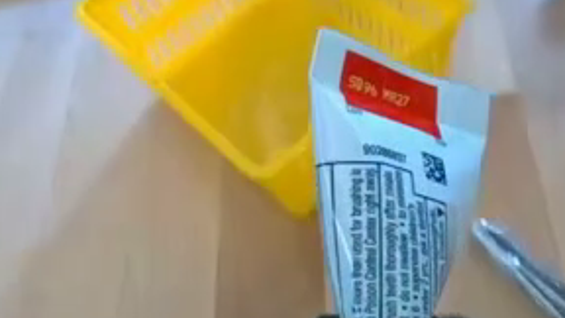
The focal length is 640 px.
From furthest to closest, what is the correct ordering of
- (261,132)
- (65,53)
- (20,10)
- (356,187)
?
1. (20,10)
2. (65,53)
3. (261,132)
4. (356,187)

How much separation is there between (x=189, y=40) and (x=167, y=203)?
0.311ft

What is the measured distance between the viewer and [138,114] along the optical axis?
13.54 inches

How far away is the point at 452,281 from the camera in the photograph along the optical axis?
9.51 inches

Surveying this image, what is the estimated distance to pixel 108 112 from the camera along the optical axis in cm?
35.1

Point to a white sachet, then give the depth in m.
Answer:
[381,185], 0.093 m

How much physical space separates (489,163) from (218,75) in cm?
14.7

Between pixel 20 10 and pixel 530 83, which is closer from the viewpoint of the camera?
pixel 530 83

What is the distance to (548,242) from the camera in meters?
0.240

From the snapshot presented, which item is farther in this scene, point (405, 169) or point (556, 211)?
point (556, 211)

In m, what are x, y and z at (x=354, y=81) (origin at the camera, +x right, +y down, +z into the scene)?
(0.011, -0.012, 0.099)

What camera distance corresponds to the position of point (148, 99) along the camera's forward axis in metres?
0.349

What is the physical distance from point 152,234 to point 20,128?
12.0cm

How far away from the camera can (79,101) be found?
1.191ft

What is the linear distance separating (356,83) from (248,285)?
0.181 meters

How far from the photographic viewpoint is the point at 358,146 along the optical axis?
9.4 centimetres

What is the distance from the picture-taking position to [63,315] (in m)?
0.283

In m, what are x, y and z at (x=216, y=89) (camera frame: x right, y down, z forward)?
(-0.033, -0.035, 0.334)
